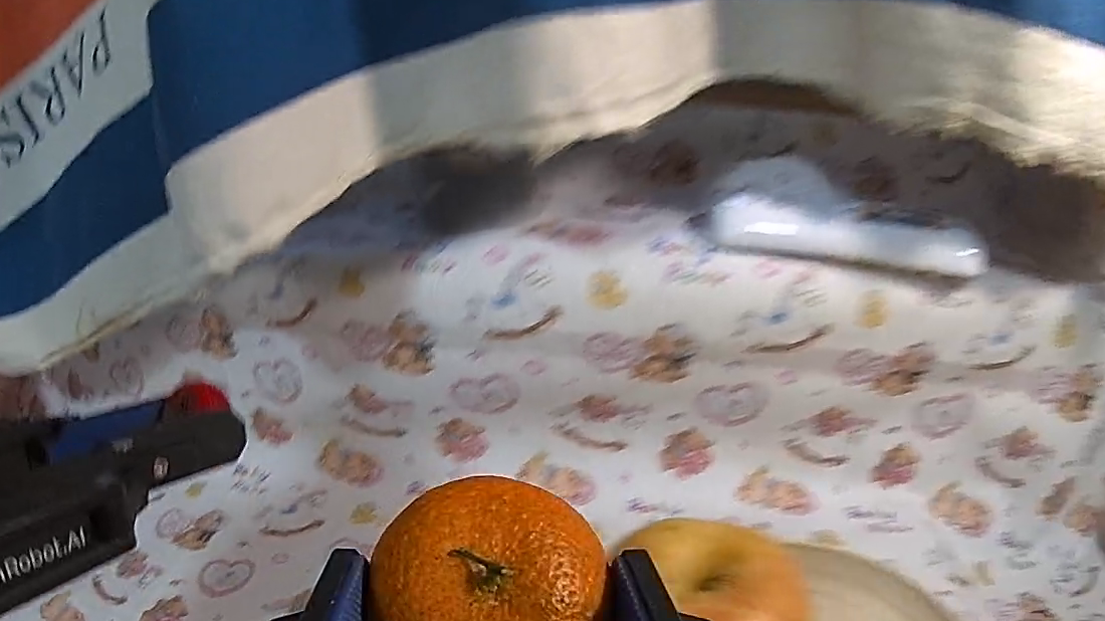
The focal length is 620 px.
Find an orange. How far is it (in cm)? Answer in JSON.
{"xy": [487, 580], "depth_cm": 10.6}
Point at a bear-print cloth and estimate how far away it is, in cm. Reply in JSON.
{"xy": [972, 435], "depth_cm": 27.9}
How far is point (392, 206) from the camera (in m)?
0.38
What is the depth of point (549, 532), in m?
0.11
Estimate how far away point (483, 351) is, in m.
0.32
